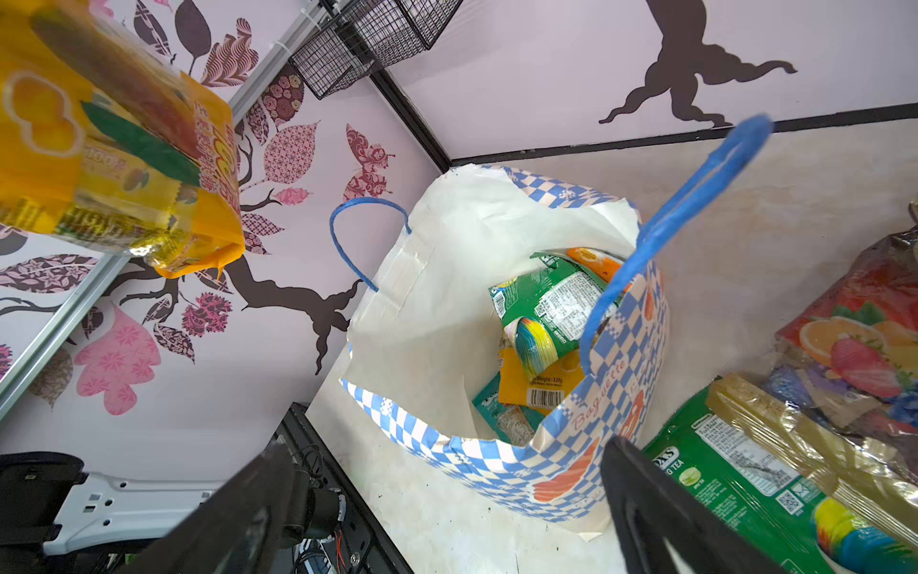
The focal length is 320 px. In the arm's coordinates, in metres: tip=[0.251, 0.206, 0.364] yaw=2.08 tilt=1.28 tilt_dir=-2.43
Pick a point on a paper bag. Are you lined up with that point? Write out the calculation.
Paper bag: at (496, 457)
Where the gripper would land if lowered straight down: (656, 558)
Error right in the image ≈ -0.033 m
Error up in the image ≈ 0.029 m
Image right, in the arm's axes = (cos(yaw), sin(yaw)) = (cos(2.08), sin(2.08)) = (-0.487, 0.873)
Image up, in the arm's axes = (-sin(yaw), cos(yaw)) = (-0.873, -0.487)
Move = error right × image right + error up × image up = -0.033 × (-0.487, 0.873) + 0.029 × (-0.873, -0.487) = (-0.009, -0.043) m
Goal = tip + move = (0.251, 0.206) + (-0.009, -0.043) = (0.242, 0.163) m
Length of the move = √((-0.009)² + (-0.043)²) = 0.044 m
Lined up (within 0.02 m)? 0.044 ≥ 0.02, so no
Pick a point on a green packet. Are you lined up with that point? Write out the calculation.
Green packet: at (546, 303)
Where the gripper would land if lowered straight down: (656, 558)
Error right in the image ≈ -0.012 m
Error up in the image ≈ 0.207 m
Image right, in the arm's axes = (cos(yaw), sin(yaw)) = (cos(2.08), sin(2.08)) = (-0.487, 0.873)
Image up, in the arm's axes = (-sin(yaw), cos(yaw)) = (-0.873, -0.487)
Move = error right × image right + error up × image up = -0.012 × (-0.487, 0.873) + 0.207 × (-0.873, -0.487) = (-0.175, -0.111) m
Goal = tip + move = (0.251, 0.206) + (-0.175, -0.111) = (0.076, 0.095) m
Length of the move = √((-0.175)² + (-0.111)²) = 0.207 m
Lined up (within 0.02 m)? 0.207 ≥ 0.02, so no
